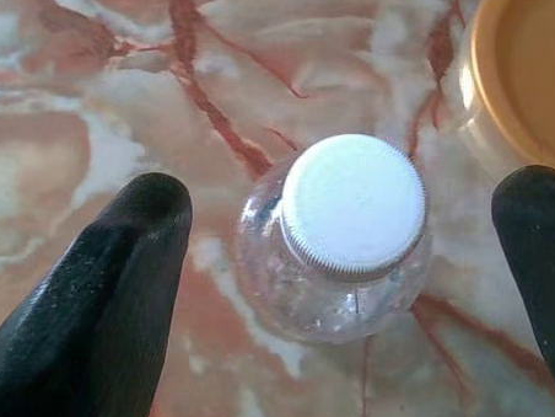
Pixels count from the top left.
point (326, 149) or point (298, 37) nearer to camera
point (326, 149)
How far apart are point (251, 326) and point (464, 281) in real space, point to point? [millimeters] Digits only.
102
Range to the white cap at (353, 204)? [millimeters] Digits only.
98
